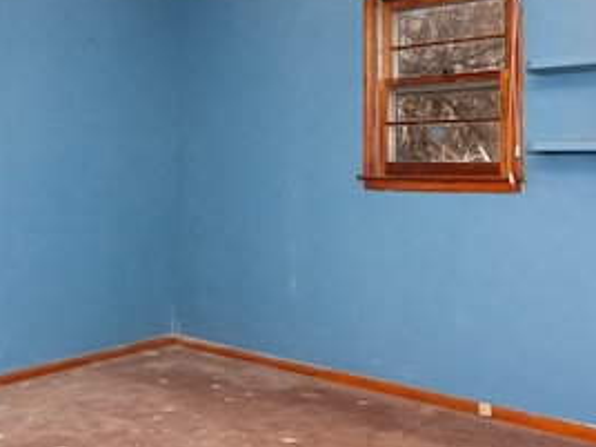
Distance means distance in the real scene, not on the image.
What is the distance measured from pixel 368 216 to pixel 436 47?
1.01 meters

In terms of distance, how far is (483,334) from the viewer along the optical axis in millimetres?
3739

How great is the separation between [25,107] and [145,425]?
1928 mm

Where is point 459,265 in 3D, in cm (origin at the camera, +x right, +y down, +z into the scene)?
(81, 20, 379)

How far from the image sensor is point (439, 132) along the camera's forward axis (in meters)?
3.93

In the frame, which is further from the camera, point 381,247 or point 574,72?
point 381,247

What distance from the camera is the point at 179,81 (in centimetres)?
494

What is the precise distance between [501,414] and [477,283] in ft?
2.07

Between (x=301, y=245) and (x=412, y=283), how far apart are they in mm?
761

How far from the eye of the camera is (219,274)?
15.8ft

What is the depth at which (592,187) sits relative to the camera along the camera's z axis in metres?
3.38

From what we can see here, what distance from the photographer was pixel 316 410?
376 centimetres

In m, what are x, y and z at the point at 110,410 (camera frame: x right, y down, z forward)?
(-0.95, 0.92, 3.66)

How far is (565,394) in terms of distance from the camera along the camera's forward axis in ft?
11.5

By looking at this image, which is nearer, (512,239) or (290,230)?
(512,239)

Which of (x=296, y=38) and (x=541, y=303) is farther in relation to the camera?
(x=296, y=38)

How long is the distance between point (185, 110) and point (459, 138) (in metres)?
1.99

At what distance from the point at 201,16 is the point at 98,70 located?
83 cm

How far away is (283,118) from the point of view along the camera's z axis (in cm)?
443

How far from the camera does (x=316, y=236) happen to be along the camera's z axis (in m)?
4.33

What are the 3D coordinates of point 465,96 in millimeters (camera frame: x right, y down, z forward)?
(872, -679, 3795)
